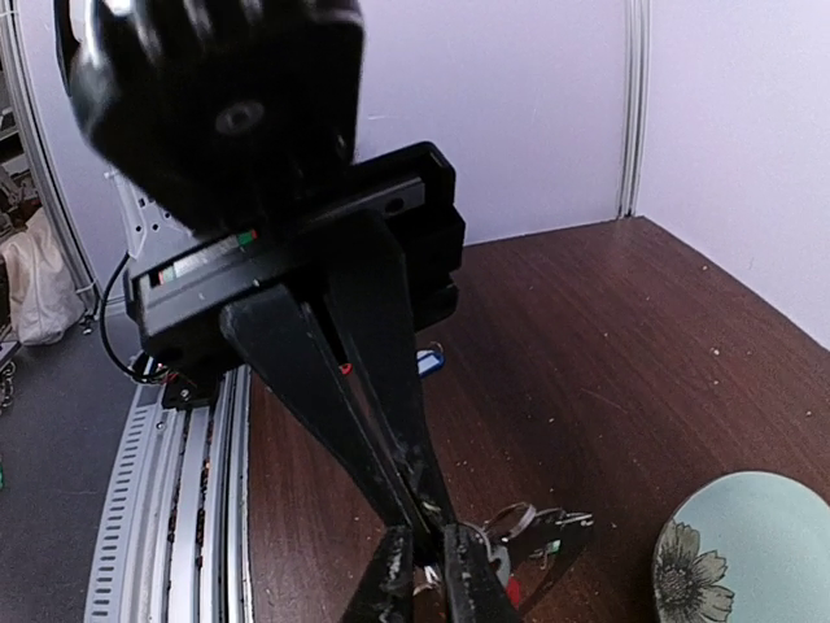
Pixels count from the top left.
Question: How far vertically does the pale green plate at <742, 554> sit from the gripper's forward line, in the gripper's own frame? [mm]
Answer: down: 183

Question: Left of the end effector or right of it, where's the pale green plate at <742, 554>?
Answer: right

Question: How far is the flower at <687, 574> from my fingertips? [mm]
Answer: 280

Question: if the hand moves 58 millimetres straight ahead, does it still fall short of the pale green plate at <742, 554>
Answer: Yes

